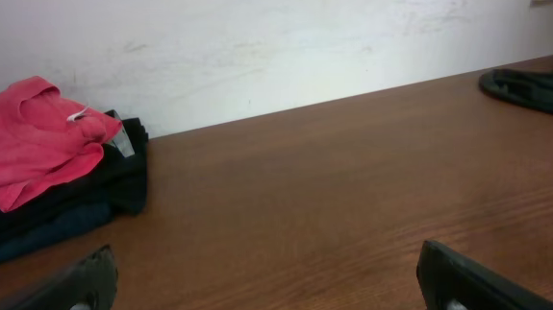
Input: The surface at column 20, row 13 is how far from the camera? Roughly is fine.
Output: 45 centimetres
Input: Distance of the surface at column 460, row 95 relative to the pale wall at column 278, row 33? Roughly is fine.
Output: 39 centimetres
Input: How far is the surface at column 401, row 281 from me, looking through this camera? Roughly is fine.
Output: 28 centimetres
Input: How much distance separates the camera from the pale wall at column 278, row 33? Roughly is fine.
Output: 58 centimetres
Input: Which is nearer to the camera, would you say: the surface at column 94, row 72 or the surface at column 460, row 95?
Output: the surface at column 94, row 72
